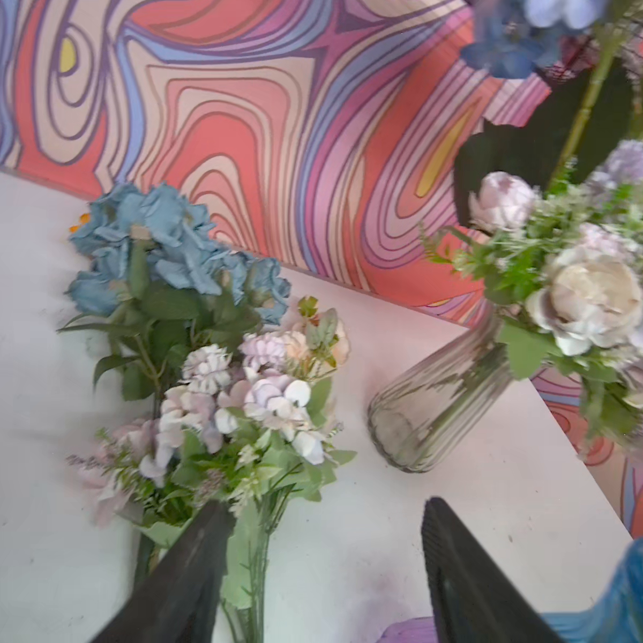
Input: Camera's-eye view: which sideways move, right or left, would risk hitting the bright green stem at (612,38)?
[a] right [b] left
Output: a
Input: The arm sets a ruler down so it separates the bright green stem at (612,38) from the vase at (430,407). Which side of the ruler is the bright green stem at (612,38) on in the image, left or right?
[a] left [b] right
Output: b
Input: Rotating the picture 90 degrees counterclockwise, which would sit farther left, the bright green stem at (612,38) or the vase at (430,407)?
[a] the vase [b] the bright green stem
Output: b
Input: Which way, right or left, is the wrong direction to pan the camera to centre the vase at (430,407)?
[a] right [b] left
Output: b
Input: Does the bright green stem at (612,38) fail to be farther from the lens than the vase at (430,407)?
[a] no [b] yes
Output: b
